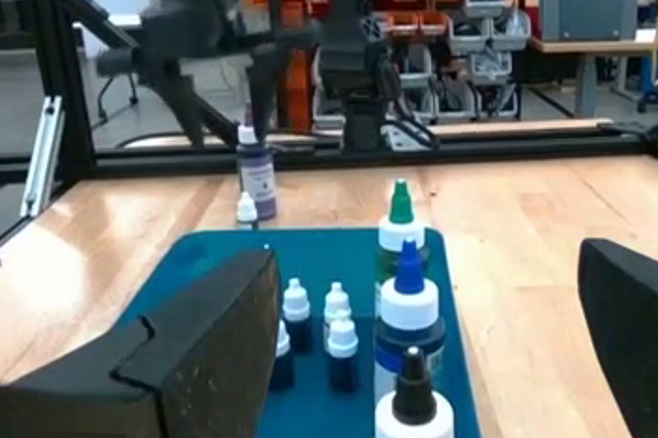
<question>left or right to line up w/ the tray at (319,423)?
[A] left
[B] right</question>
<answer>A</answer>
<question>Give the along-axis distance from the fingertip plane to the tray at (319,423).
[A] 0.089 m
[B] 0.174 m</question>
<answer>B</answer>
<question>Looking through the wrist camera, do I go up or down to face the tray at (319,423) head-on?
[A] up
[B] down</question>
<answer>B</answer>
